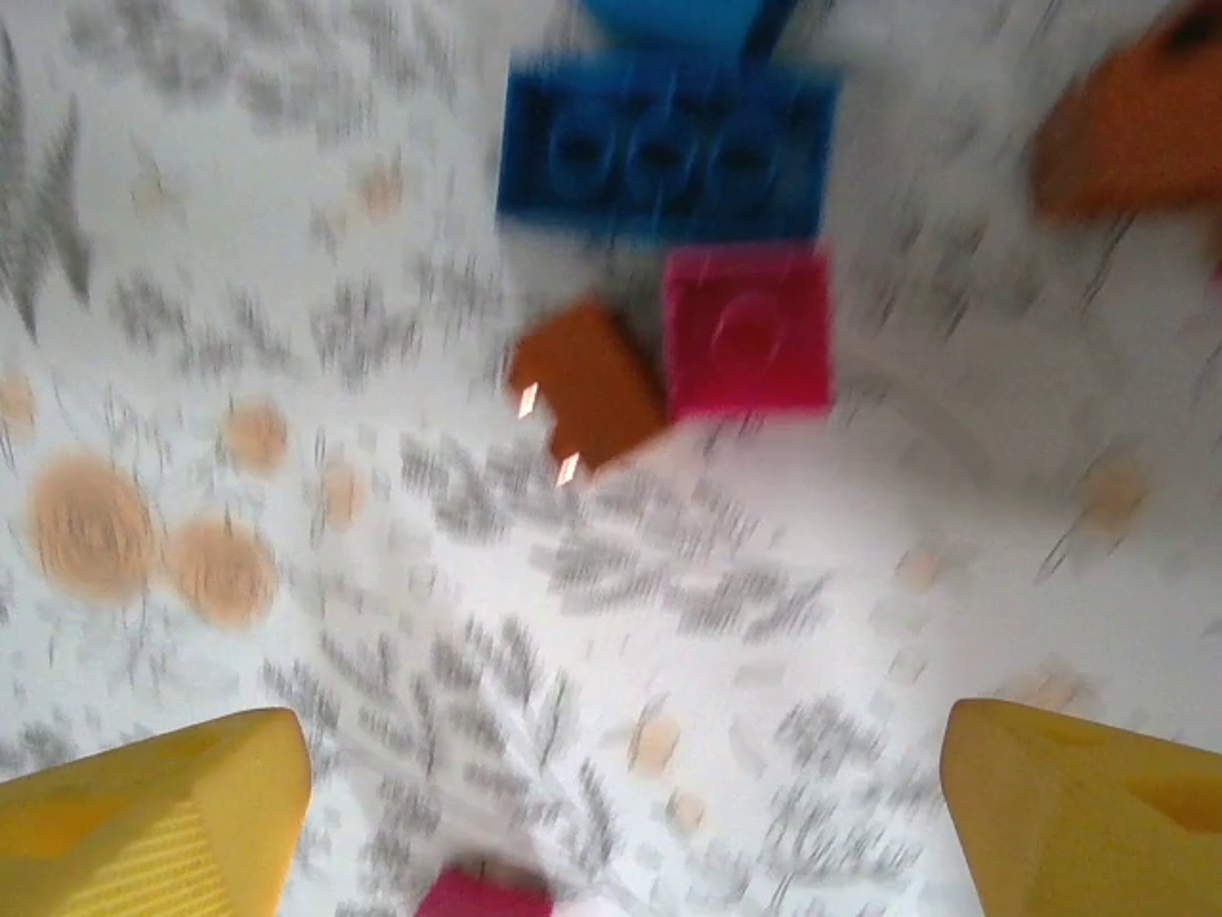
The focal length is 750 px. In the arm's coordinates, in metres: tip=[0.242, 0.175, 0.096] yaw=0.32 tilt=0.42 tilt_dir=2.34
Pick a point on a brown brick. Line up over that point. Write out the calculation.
Brown brick: pixel (587, 381)
Where the gripper would land: (688, 587)
Error right in the image ≈ -0.016 m
Error up in the image ≈ 0.047 m
Image right, in the arm's axes = (cos(yaw), sin(yaw)) = (cos(0.32), sin(0.32)) = (0.949, 0.315)
Image up, in the arm's axes = (-sin(yaw), cos(yaw)) = (-0.315, 0.949)
Move = error right * image right + error up * image up = -0.016 * (0.949, 0.315) + 0.047 * (-0.315, 0.949) = (-0.030, 0.040) m
New position = tip + move = (0.242, 0.175) + (-0.030, 0.040) = (0.212, 0.215) m
Distance to move = sqrt((-0.030)^2 + 0.040^2) = 0.050 m
Lined up already (within 0.02 m)? 0.050 >= 0.02, so no
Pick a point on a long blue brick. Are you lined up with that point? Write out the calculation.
Long blue brick: pixel (665, 144)
Where the gripper would land: (688, 587)
Error right in the image ≈ -0.002 m
Error up in the image ≈ 0.093 m
Image right, in the arm's axes = (cos(yaw), sin(yaw)) = (cos(0.32), sin(0.32)) = (0.949, 0.315)
Image up, in the arm's axes = (-sin(yaw), cos(yaw)) = (-0.315, 0.949)
Move = error right * image right + error up * image up = -0.002 * (0.949, 0.315) + 0.093 * (-0.315, 0.949) = (-0.031, 0.088) m
New position = tip + move = (0.242, 0.175) + (-0.031, 0.088) = (0.211, 0.263) m
Distance to move = sqrt((-0.031)^2 + 0.088^2) = 0.093 m
Lined up (within 0.02 m)? 0.093 >= 0.02, so no
